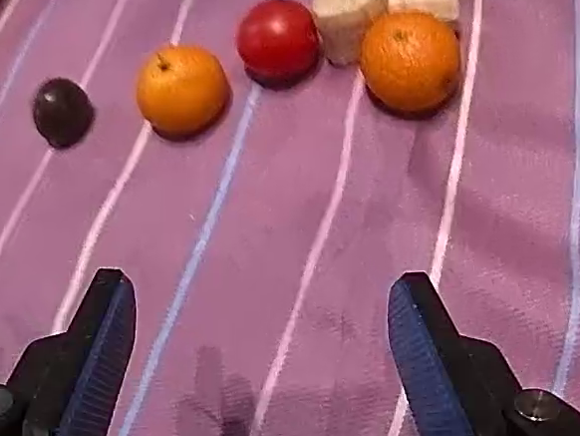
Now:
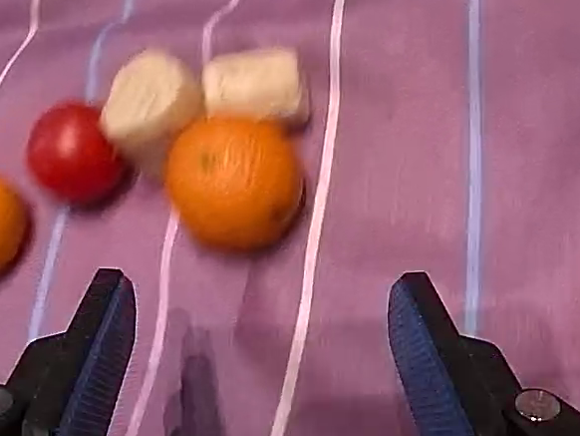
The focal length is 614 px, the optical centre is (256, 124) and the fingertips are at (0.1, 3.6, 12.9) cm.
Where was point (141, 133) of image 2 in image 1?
[343, 19]
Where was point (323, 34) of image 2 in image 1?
out of view
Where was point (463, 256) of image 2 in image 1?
[572, 133]
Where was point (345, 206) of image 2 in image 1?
[486, 92]
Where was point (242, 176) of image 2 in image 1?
[424, 50]
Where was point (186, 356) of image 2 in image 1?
[358, 207]
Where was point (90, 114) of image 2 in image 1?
[296, 5]
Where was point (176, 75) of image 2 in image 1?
out of view
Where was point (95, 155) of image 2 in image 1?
[299, 36]
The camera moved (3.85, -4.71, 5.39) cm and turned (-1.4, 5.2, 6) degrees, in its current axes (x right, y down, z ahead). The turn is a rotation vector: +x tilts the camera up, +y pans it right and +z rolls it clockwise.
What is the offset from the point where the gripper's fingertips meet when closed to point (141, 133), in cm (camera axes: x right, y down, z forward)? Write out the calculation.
In image 1: (343, 19)
Lens distortion: small
With the camera's turn undone = (343, 19) rotated by (1.4, -5.2, -6) degrees = (275, -1)
Parallax in x = 275 − 141 = 134 px
Pixels from centre = 275 − 256 = 19 px
Depth = (focal length × move right − pixels from centre × move ahead) ÷ parallax = (614 × 3.85 − 19 × 5.39) ÷ 134 = (2363.9 − 102.41) ÷ 134 = 2261.49 ÷ 134 = 16.9 cm
Right of the camera = (x − centre x) × depth ÷ focal length = (141 − 256) × 16.9 ÷ 614 = -3.2 cm
Down from the camera = (y − centre y) × depth ÷ focal length = (133 − 124) × 16.9 ÷ 614 = 0.2 cm
From the fingertips = (right, down, depth) − fingertips = (-3.2, 0.2, 16.9) − (0.1, 3.6, 12.9) = (-3.3, -3.4, 4.0) cm
Is that point where the fingertips would close? no
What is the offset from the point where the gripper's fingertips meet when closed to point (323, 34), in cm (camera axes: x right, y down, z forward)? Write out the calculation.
In image 1: out of view, so can't triangulate
Estimated depth ≈ 19.3 cm
Right of the camera = (x − centre x) × depth ÷ focal length = (323 − 256) × 19.3 ÷ 614 = 2.1 cm
Down from the camera = (y − centre y) × depth ÷ focal length = (34 − 124) × 19.3 ÷ 614 = -2.8 cm
From the fingertips = (right, down, depth) − fingertips = (2.1, -2.8, 19.3) − (0.1, 3.6, 12.9) = (2.0, -6.4, 6.4) cm
Is that point where the fingertips would close? no
